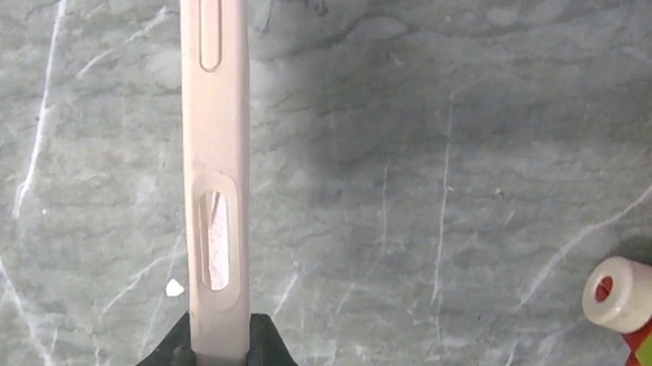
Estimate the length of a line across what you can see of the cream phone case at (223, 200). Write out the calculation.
True span: about 1.2 cm
Opposite edges: (186, 200), (247, 200)
Span in the image = 247 - 186 = 61 px
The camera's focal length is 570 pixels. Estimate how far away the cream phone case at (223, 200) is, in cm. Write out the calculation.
Distance from the camera = focal length * true span / span in the image = 570 * 1.2 / 61 = 11.2 cm
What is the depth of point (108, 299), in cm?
27.5
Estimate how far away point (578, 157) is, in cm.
20.6
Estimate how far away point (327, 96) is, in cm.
21.2
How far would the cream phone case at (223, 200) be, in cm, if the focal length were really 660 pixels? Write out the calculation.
Distance from the camera = focal length * true span / span in the image = 660 * 1.2 / 61 = 13.0 cm
